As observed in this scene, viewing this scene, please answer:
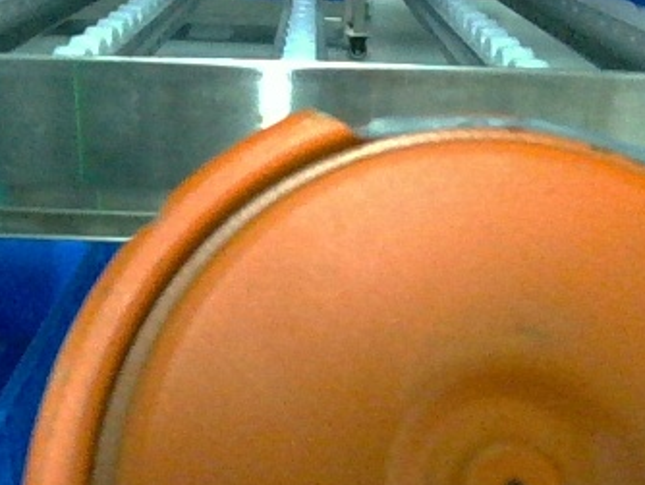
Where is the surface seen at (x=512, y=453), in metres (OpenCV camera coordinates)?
(0.017, 0.019, 0.074)

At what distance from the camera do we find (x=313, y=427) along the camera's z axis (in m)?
0.075

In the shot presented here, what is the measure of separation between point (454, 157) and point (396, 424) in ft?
0.088

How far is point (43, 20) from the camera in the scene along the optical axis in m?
0.660

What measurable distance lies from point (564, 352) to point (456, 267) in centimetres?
1.3

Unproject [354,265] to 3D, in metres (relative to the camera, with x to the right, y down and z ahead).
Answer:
(0.003, 0.002, 0.078)

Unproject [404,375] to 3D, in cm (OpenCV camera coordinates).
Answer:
(0.8, 1.3, 7.6)

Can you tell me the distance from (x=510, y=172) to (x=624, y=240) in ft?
0.042

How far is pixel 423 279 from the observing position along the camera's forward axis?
0.253 feet

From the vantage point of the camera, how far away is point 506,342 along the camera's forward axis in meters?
0.076

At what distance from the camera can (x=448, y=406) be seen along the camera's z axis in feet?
0.246

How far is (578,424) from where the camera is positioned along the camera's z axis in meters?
0.076

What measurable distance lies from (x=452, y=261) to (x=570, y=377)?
1.5 centimetres

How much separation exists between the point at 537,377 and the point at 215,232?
35mm

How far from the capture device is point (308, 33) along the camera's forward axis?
22.81 inches

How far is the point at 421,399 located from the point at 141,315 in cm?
2.9

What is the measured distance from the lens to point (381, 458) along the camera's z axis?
7.5 centimetres

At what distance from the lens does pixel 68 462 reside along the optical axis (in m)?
0.075
